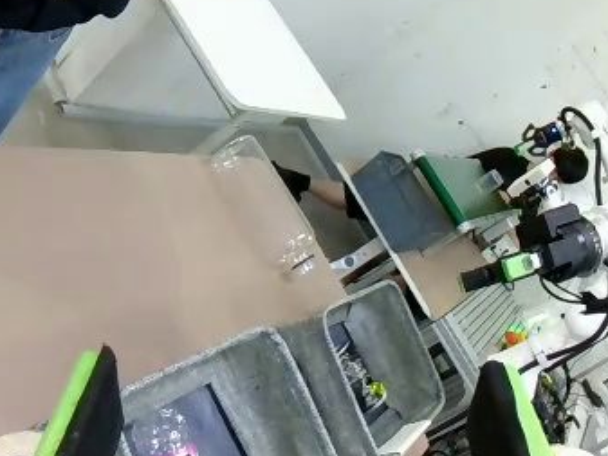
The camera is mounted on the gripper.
Compute the depth of the basket located at (408, 332) in camera coordinates. In inches, please. A rough figure will do. Digits only.
=> 41
I need to know which of the point at (139, 172) and the point at (40, 303) is farther from the camera.
=> point at (139, 172)
camera to the point at (82, 438) distance pls
In inches, please. A rough figure will do. Digits only.
=> 4
Could you estimate how far the point at (71, 91) is from the camera (inches)? A rough figure will do. Digits only.
=> 92
